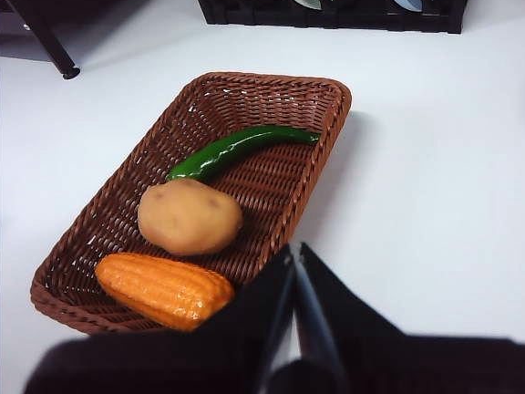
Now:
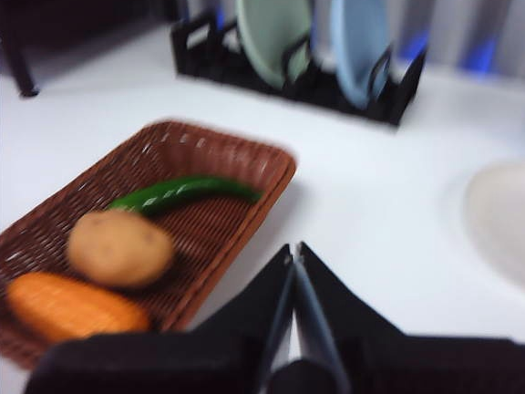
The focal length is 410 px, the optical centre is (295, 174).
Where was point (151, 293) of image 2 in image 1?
[228, 254]
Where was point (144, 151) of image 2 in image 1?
[190, 112]
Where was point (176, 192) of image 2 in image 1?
[231, 149]
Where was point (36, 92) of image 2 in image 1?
[77, 70]
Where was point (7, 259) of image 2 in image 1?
[88, 243]
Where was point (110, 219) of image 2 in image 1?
[172, 189]
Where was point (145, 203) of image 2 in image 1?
[203, 166]
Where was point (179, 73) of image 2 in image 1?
[208, 22]
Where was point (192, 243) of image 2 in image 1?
[258, 199]
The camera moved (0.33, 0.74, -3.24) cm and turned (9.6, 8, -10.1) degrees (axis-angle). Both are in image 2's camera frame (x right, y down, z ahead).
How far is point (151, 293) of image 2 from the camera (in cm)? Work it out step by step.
Same point in image 1: (228, 254)
Lens distortion: small
Corrected for the turn = (228, 254) rotated by (-9.6, -8, 10.1) degrees = (142, 313)
Parallax in y = 313 - 293 = 20 px
Pixels from centre = 313 - 174 = 139 px
Depth = (focal length * move down - pixels from centre * move ahead) / parallax = (410 * 0.74 - 139 * (-3.24)) / 20 = (303.4 - (-450.36)) / 20 = 753.76 / 20 = 37.7 cm
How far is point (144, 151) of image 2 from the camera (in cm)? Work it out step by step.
Same point in image 1: (190, 112)
Lens distortion: small
Corrected for the turn = (190, 112) rotated by (-9.6, -8, 10.1) degrees = (136, 157)
Parallax in x = 136 - 144 = -8 px, too small to triangulate
Depth: about 46.7 cm
